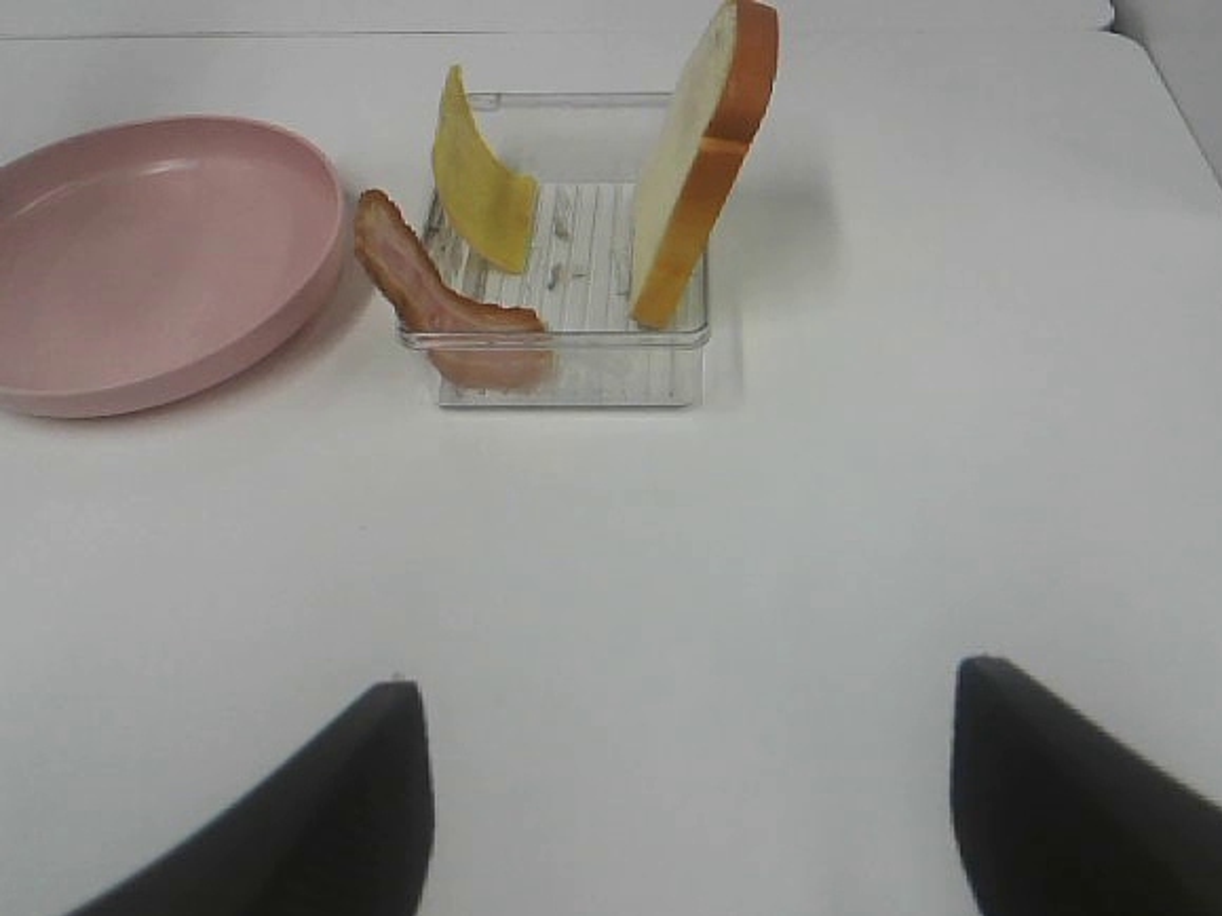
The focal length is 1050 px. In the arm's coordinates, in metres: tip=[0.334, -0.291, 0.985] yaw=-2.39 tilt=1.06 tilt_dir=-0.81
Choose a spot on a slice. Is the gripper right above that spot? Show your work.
Slice: pixel (720, 100)
Where the gripper would land: below the picture
Offset right in the picture ≈ 0.021 m
Offset up in the picture ≈ 0.311 m
Picture right, in the arm's axes = (cos(yaw), sin(yaw)) = (cos(-2.39), sin(-2.39)) = (-0.731, -0.683)
Picture up, in the arm's axes = (-sin(yaw), cos(yaw)) = (0.683, -0.731)
Move = offset right · picture right + offset up · picture up = 0.021 · (-0.731, -0.683) + 0.311 · (0.683, -0.731) = (0.197, -0.242) m
Target = tip + move = (0.334, -0.291) + (0.197, -0.242) = (0.531, -0.533) m
Distance to move = √(0.197² + (-0.242)²) = 0.312 m
Lined up (within 0.02 m)? 0.312 ≥ 0.02, so no
